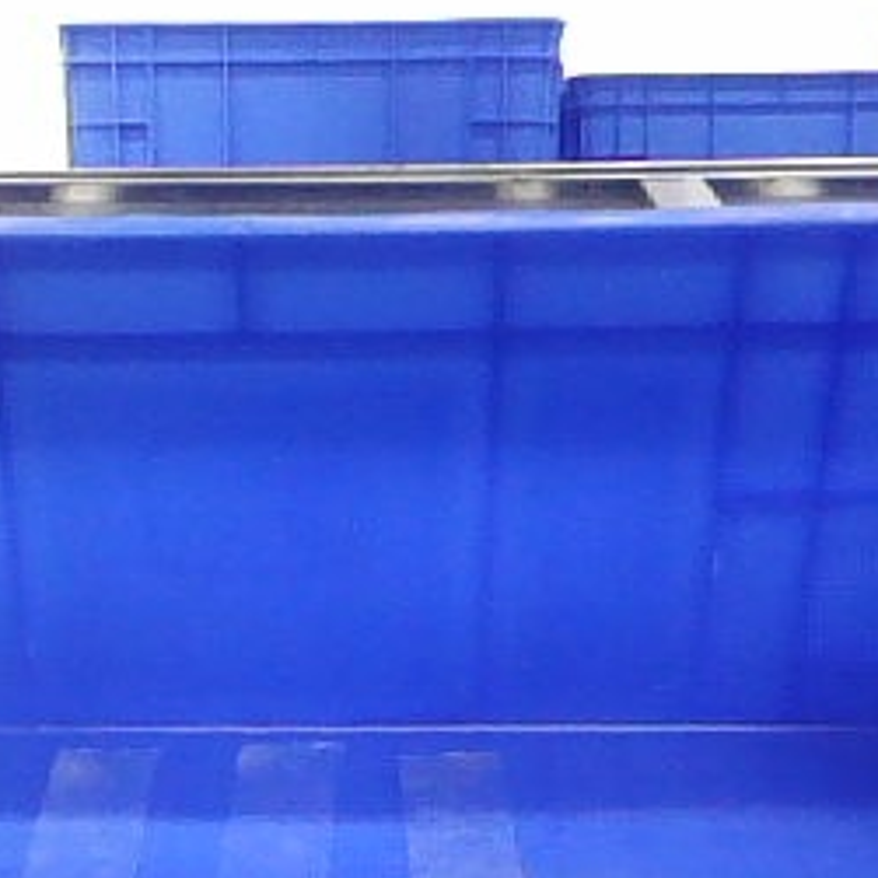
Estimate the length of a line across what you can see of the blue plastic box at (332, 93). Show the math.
Physical size ≈ 36.9 cm
Endpoints: (68, 97), (558, 91)
Apparent size = √((558 - 68)² + (97 - 91)²) = 490 px
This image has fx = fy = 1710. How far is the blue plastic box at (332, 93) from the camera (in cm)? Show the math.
Distance from the camera = focal length · physical size / apparent size = 1710 · 36.9 / 490 = 128.8 cm
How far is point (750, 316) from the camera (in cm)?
44.7
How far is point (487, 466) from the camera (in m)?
0.47
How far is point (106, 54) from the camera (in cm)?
128.8
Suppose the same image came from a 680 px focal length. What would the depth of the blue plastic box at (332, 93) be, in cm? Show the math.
Distance from the camera = focal length · physical size / apparent size = 680 · 36.9 / 490 = 51.2 cm
